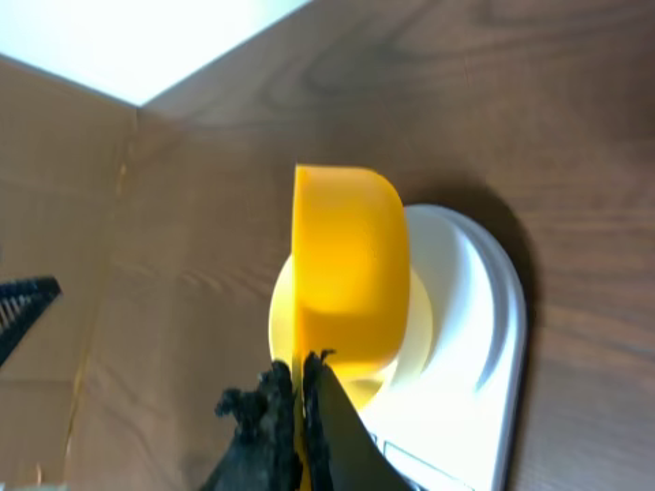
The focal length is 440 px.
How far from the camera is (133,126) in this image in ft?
3.025

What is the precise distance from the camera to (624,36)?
26.5cm

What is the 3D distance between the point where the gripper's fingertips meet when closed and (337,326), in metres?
0.023

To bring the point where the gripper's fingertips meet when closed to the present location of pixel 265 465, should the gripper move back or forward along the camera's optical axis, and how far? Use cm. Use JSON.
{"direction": "back", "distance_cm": 3.3}

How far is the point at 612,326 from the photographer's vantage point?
24.3 centimetres

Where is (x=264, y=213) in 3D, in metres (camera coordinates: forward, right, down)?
(0.497, -0.073, -0.036)

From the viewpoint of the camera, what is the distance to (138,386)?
65.9cm

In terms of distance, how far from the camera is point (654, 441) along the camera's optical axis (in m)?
0.223

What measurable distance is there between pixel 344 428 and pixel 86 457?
91.1cm

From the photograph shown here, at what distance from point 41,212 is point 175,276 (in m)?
0.391

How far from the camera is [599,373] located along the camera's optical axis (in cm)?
24.3

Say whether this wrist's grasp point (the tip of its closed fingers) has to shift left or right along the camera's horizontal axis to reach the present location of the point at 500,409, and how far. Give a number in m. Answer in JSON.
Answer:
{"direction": "right", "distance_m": 0.104}

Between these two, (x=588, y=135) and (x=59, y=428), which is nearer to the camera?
(x=588, y=135)

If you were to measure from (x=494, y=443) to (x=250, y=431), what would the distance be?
0.734 feet

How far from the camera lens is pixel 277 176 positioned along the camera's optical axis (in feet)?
1.607

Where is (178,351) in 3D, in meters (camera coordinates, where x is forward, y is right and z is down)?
(0.586, -0.204, 0.144)

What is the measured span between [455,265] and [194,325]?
40.0 centimetres

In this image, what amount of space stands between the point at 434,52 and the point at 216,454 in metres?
0.452

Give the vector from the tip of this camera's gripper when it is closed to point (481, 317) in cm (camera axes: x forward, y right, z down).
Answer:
(15.9, 9.3, 0.5)

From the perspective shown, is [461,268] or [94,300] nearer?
[461,268]

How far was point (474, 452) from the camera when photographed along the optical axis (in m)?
0.258

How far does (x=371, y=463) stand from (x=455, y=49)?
13.77 inches

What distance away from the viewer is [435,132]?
0.346 m

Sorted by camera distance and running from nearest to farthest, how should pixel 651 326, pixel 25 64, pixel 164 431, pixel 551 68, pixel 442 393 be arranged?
pixel 651 326
pixel 442 393
pixel 551 68
pixel 164 431
pixel 25 64

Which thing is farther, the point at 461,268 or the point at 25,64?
the point at 25,64

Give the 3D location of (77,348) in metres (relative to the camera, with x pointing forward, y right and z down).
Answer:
(0.870, -0.519, 0.214)

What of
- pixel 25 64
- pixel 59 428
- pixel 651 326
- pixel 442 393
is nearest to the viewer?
pixel 651 326
